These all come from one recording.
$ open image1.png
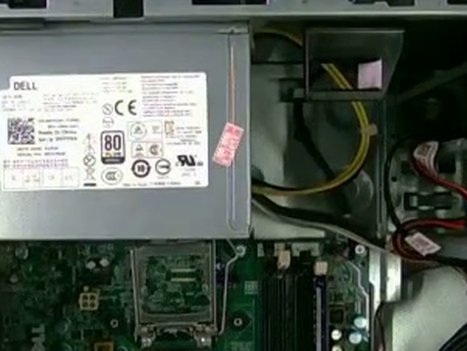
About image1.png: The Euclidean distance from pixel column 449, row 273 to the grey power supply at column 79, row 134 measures 10.7 inches.
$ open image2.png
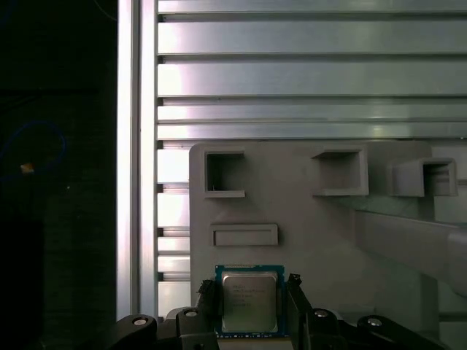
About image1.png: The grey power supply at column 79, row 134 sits 8.9 inches from the camera.
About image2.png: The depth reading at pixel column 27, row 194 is 44.1 inches.
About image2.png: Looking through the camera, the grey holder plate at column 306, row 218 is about 10.0 inches away.
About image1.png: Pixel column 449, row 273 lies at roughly 15.8 inches from the camera.
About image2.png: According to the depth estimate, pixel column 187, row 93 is 10.5 inches from the camera.
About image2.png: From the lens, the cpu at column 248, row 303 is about 6.3 inches away.
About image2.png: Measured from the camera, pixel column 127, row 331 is 3.9 inches away.
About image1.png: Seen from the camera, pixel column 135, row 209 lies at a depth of 9.0 inches.
